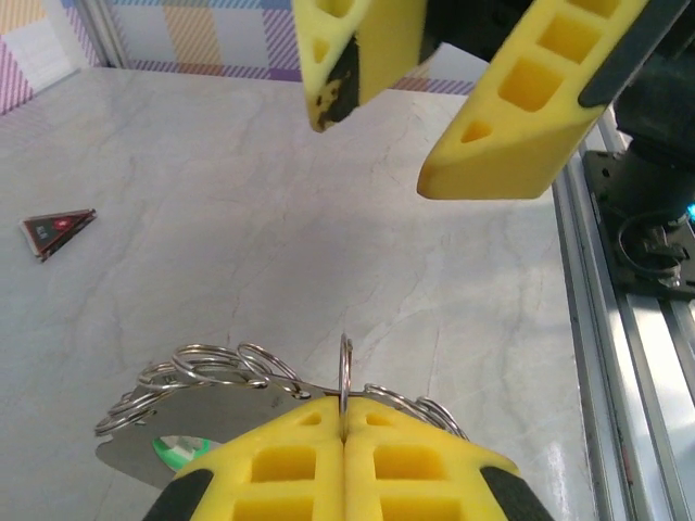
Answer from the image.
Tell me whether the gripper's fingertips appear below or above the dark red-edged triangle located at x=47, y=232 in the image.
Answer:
Below.
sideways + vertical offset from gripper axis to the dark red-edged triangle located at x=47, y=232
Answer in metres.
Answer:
Left 0.267 m; down 0.072 m.
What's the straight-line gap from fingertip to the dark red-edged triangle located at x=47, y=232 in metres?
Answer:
Roughly 0.400 m.
